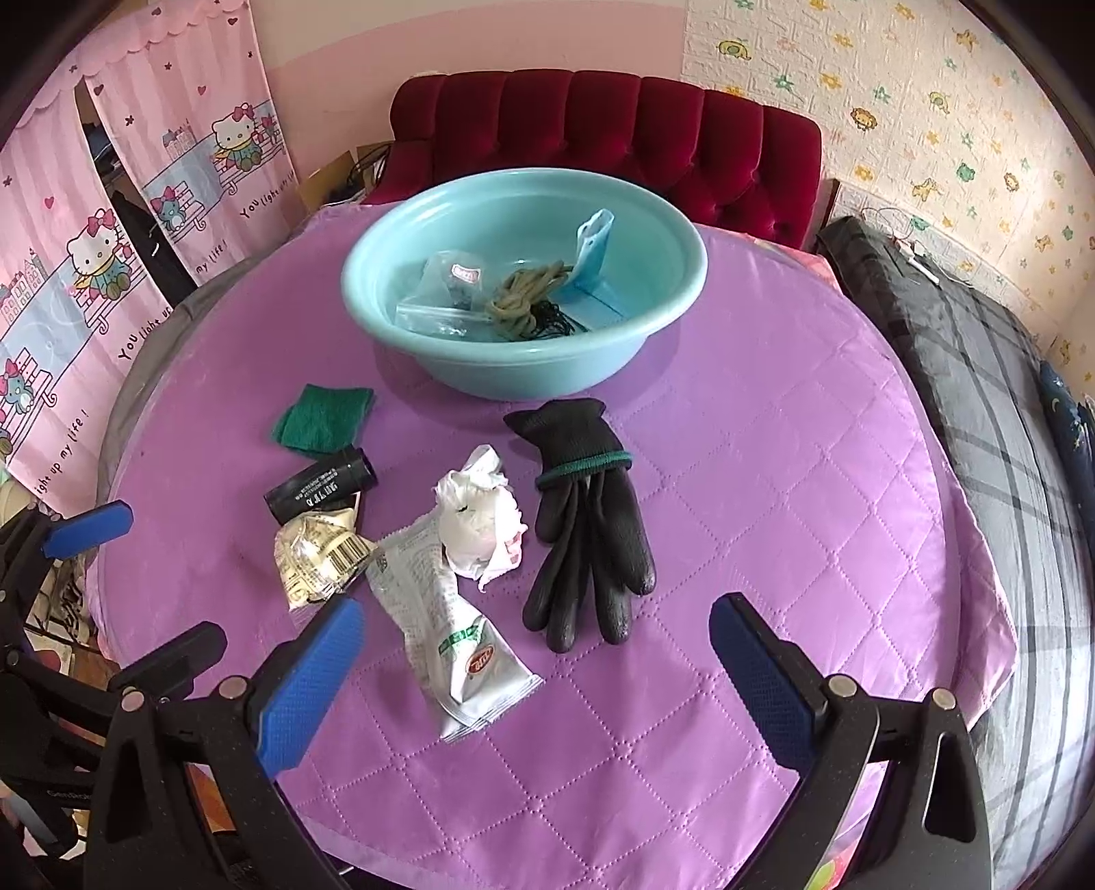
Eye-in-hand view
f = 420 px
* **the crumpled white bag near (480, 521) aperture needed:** 1.9 inches.
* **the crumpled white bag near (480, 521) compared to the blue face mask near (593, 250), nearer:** The crumpled white bag.
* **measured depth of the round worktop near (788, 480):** 10.4 inches.
